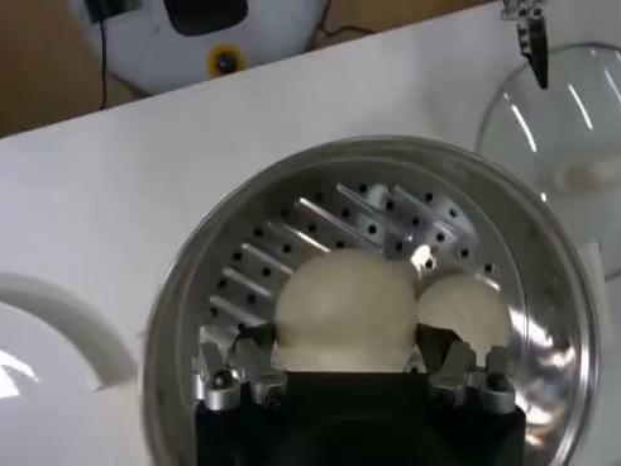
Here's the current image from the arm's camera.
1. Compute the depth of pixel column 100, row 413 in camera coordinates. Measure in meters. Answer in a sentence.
Seen from the camera, pixel column 100, row 413 lies at a depth of 0.43 meters.
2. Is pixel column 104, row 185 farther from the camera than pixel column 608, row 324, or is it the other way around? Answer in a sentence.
Between pixel column 104, row 185 and pixel column 608, row 324, the one lying at greater depth is pixel column 608, row 324.
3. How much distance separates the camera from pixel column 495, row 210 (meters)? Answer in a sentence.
From the lens, pixel column 495, row 210 is about 0.31 meters away.
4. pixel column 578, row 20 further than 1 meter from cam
No
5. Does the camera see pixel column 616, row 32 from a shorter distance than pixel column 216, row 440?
No
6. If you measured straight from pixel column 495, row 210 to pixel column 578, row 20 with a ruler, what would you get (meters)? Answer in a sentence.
The direct distance between pixel column 495, row 210 and pixel column 578, row 20 works out to 0.34 meters.
